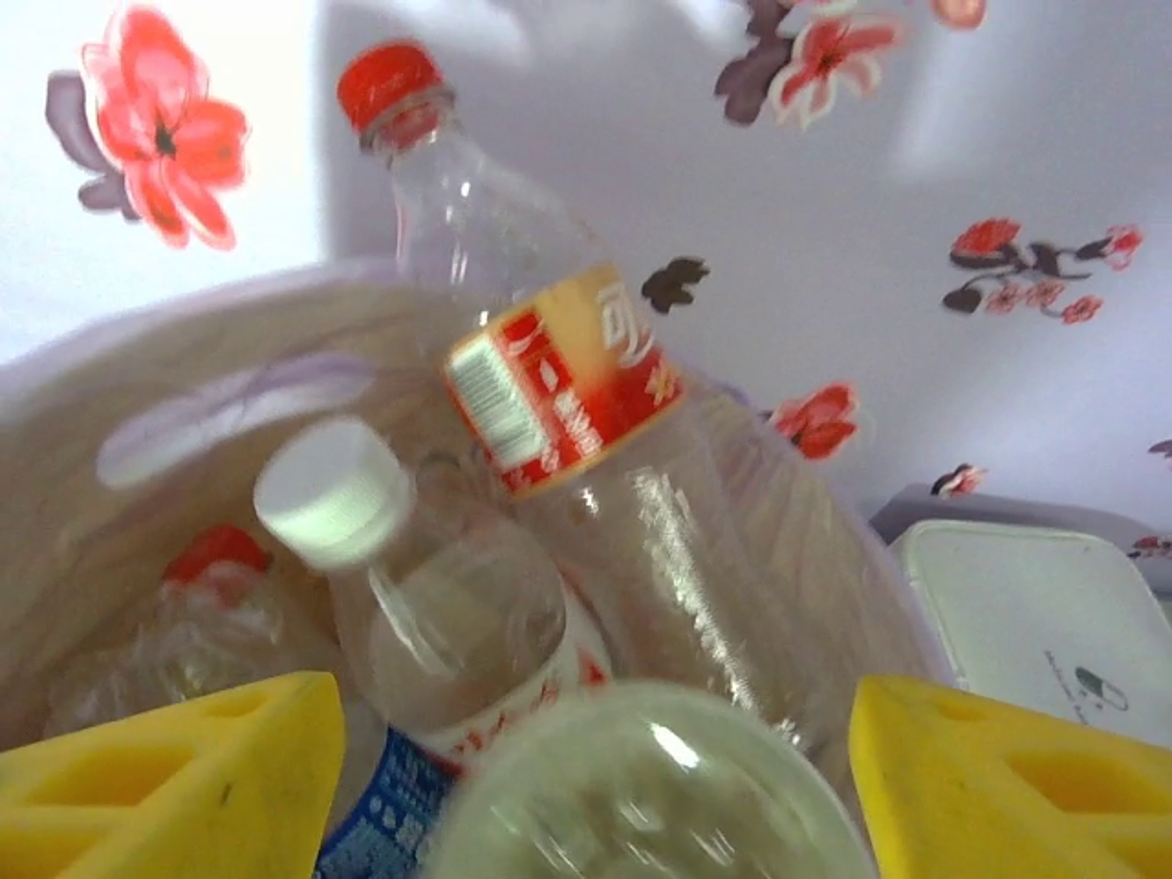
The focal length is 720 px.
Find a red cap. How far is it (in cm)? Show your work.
Pixel: (389, 72)
Edge pixels: (368, 50), (397, 101)
Span in the image = √((397 - 368)² + (101 - 50)²) = 59 px
Real span ≈ 1.5 cm
Distance = focal length × real span / span in the image = 720 × 1.5 / 59 = 18.3 cm
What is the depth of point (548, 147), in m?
0.343
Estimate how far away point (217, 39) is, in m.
0.299
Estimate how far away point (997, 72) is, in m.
0.323
